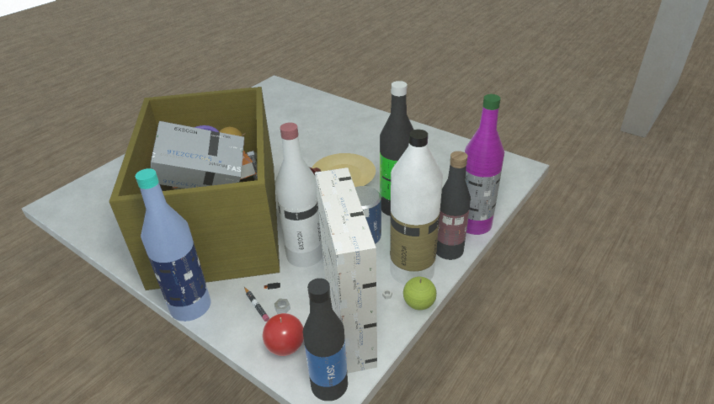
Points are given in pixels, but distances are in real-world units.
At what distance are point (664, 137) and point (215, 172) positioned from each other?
8.023ft

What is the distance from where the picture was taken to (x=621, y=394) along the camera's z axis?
5.064ft

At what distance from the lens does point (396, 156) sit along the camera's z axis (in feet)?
3.526

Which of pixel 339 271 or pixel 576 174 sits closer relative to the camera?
pixel 339 271

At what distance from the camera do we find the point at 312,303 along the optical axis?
2.341 feet

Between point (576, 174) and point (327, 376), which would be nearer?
point (327, 376)

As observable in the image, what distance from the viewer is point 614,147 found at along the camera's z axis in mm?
2557

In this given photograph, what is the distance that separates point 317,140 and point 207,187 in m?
0.565

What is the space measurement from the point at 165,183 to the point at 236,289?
0.239m

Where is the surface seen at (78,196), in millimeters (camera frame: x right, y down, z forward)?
(-667, -13, 1269)

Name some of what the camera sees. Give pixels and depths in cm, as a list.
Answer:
- box [196, 156]: 95.5 cm

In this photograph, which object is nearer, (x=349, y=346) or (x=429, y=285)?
(x=349, y=346)

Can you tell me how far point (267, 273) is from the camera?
1046 mm

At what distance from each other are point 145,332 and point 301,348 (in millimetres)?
1073

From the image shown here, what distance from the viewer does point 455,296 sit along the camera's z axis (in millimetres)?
1853

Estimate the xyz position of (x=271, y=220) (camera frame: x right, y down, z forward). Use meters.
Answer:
(-0.158, 0.034, 0.980)

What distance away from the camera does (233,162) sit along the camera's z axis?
0.977 metres

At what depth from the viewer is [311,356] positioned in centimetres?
76.8
